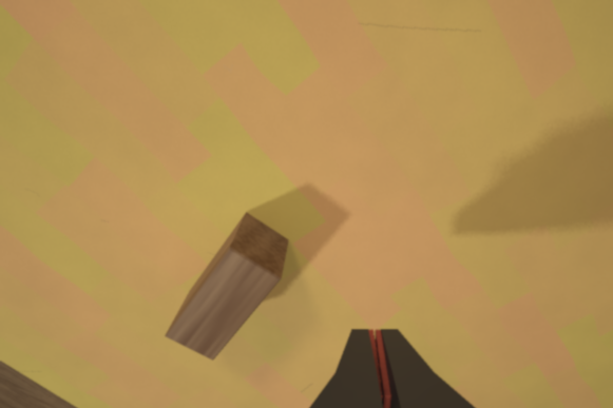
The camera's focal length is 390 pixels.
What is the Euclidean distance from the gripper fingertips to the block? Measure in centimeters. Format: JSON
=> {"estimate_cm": 6.2}
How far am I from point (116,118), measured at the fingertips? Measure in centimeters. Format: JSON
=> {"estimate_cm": 13.9}
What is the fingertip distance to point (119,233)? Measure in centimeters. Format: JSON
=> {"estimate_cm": 13.2}
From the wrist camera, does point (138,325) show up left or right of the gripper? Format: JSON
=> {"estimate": "left"}
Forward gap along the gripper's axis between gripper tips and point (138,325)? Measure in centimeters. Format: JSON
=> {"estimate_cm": 5.5}
